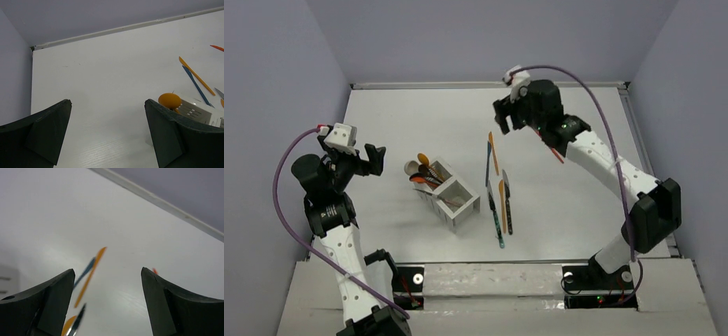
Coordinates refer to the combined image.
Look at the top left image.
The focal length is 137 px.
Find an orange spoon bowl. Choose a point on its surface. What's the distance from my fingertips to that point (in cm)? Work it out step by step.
Where the fingertips would meet: at (107, 100), depth: about 14.9 cm
Orange spoon bowl: at (169, 100), depth: about 25.5 cm
Ahead = object depth - fingertip depth = 25.5 - 14.9 = 10.6 cm
Right of the fingertips: about 11.2 cm
Down from the fingertips: about 1.1 cm
Straight-line distance = sqrt(ahead^2 + right^2 + down^2) = sqrt(10.6^2 + 11.2^2 + 1.1^2) = 15.5 cm
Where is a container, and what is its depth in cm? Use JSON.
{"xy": [197, 109], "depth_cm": 29.1}
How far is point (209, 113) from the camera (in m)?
0.28
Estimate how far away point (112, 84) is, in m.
0.48
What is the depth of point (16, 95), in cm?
43.9
